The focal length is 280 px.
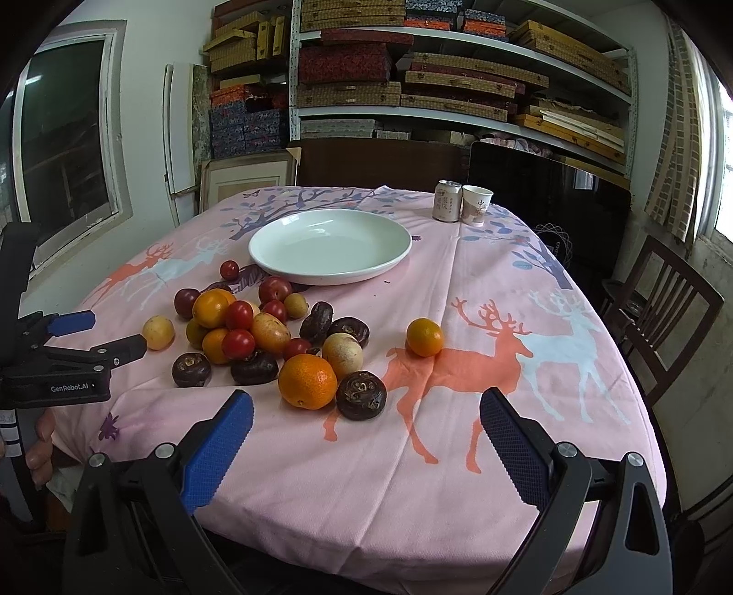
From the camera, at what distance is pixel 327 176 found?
4.410ft

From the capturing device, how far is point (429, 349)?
0.264 m

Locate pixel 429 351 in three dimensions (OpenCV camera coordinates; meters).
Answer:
(0.059, 0.038, 0.265)

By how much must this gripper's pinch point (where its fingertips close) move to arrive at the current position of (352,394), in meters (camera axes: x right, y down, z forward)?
(-0.014, 0.027, 0.084)

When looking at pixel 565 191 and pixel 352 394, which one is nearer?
pixel 352 394

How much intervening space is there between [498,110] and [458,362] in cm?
138.4

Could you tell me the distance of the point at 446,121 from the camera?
116.2cm

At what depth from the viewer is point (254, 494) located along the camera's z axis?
147 millimetres

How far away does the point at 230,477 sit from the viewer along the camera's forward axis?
156mm

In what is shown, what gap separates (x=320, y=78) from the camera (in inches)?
39.09

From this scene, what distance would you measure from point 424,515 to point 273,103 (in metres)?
1.925

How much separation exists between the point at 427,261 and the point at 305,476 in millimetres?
366

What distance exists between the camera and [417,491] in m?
0.160

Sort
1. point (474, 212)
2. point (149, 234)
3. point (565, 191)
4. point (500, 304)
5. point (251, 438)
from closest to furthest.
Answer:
point (251, 438) → point (500, 304) → point (474, 212) → point (565, 191) → point (149, 234)

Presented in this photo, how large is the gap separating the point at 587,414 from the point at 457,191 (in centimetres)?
52.6

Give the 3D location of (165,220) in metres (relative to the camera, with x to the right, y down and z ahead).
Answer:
(-1.163, -0.526, 1.249)

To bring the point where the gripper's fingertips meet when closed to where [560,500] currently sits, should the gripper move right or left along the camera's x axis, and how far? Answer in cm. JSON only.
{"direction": "right", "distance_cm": 4.5}

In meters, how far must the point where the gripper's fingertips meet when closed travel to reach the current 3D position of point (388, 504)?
0.091

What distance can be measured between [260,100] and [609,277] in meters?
2.345

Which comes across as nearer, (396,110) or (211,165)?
(396,110)

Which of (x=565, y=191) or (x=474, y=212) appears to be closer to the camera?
(x=474, y=212)

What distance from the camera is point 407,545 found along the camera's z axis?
126mm

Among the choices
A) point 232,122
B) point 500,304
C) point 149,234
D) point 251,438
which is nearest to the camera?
point 251,438

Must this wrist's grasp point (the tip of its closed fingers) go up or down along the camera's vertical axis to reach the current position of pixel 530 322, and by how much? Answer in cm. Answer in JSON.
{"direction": "up", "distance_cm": 2.3}

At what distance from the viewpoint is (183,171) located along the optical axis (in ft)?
4.154

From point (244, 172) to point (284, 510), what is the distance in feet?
5.323

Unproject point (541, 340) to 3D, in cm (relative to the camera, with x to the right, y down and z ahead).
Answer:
(20.8, 3.4, 29.2)
